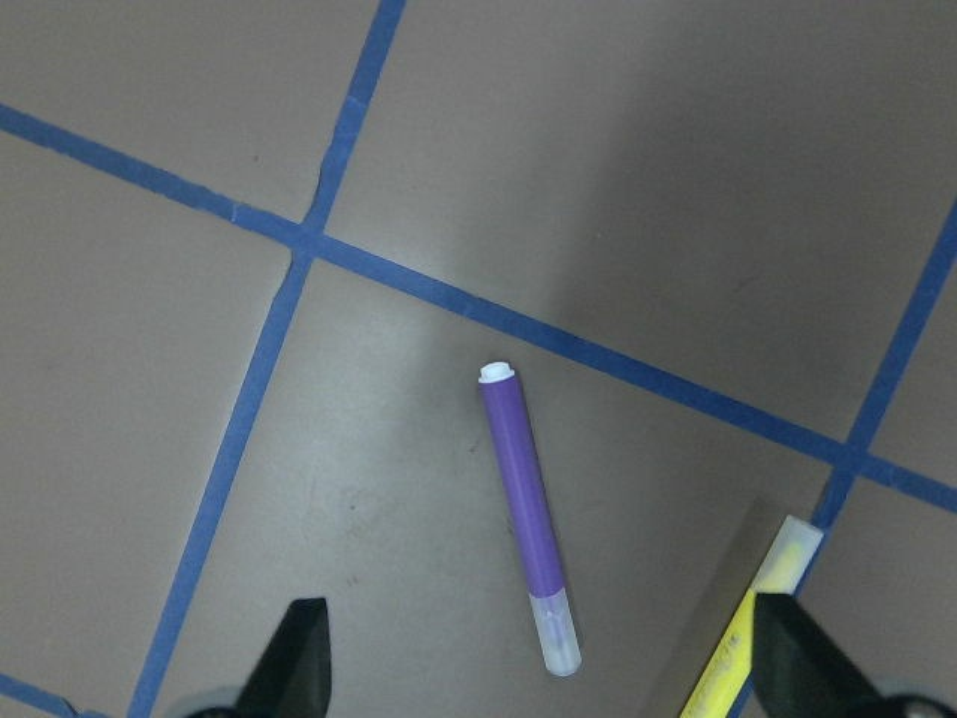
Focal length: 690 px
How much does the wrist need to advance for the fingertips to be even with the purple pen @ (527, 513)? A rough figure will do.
11 centimeters along the approach axis.
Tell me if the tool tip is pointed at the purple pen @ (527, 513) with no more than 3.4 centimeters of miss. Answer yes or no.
yes
